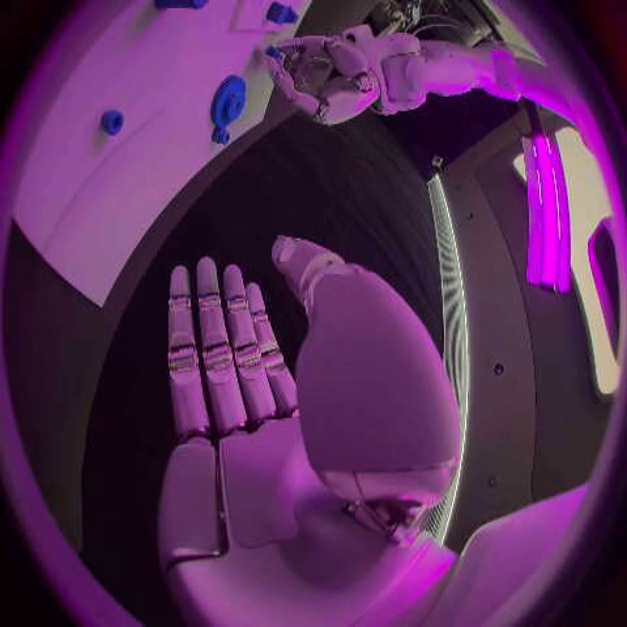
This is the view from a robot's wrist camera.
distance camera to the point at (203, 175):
22 centimeters
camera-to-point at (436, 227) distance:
194 centimeters
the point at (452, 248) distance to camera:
168 centimeters
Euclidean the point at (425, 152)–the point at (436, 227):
95 centimeters
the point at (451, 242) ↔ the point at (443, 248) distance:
13 centimeters
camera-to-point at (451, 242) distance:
171 centimeters
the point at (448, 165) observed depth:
178 centimeters
